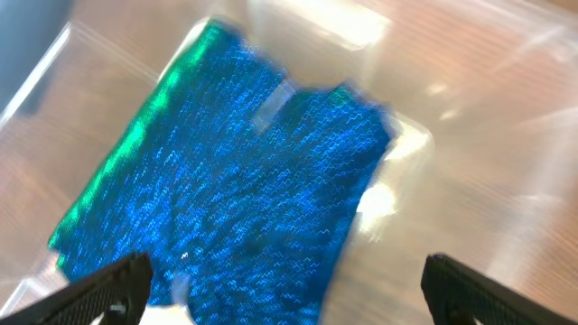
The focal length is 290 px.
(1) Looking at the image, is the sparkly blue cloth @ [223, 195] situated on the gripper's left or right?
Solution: Left, I think.
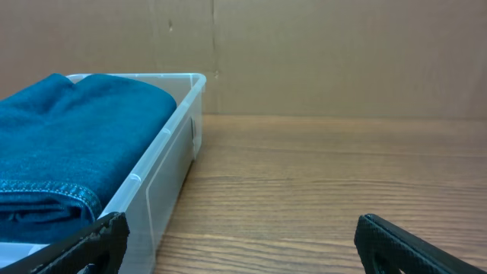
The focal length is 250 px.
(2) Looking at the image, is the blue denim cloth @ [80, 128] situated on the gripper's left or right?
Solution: Left, I think.
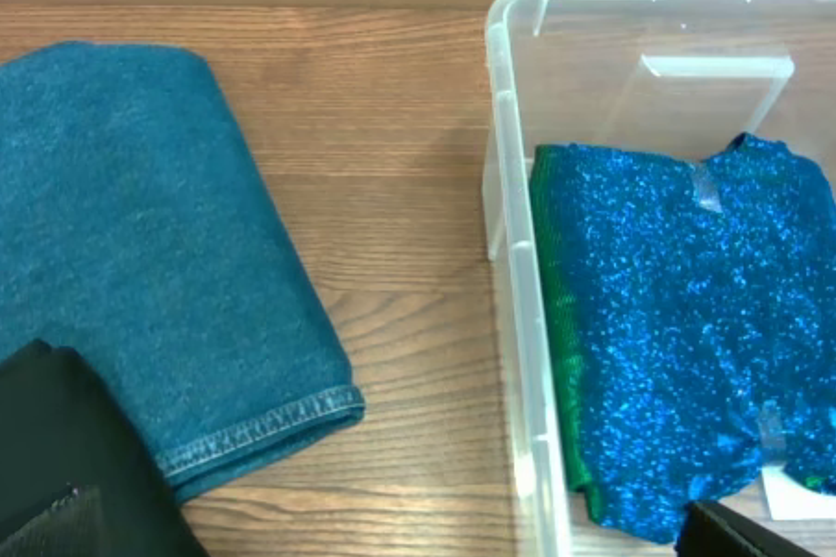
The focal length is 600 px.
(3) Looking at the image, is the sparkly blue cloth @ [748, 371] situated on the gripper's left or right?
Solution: Right, I think.
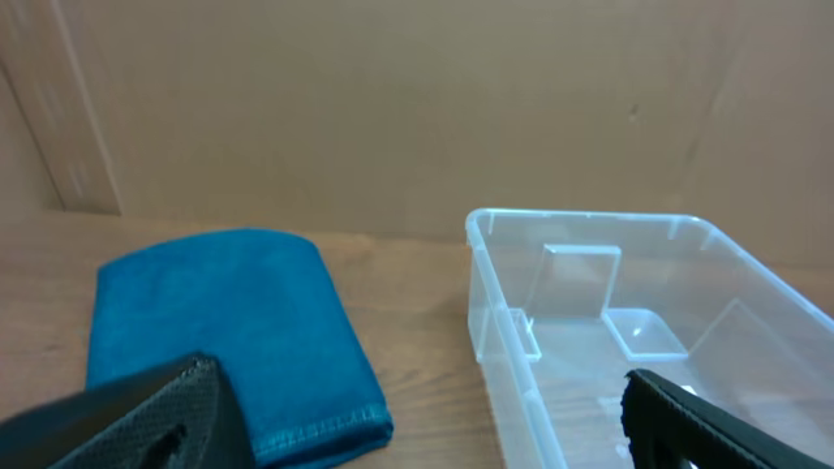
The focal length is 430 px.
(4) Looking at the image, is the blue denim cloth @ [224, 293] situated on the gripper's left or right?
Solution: Left, I think.
